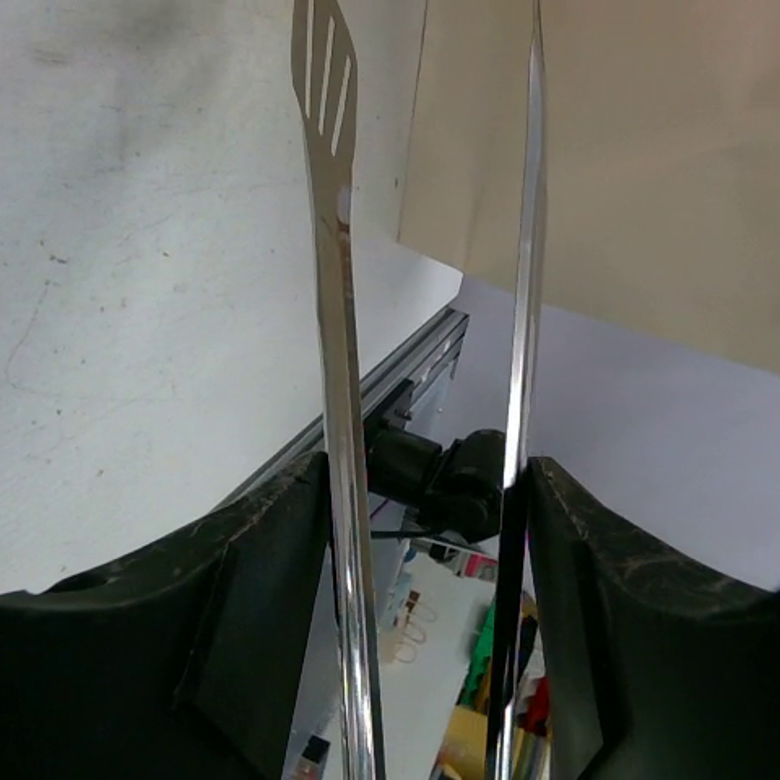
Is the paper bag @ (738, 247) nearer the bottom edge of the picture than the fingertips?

no

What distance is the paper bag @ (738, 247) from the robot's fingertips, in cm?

23.8 centimetres

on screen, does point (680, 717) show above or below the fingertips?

below

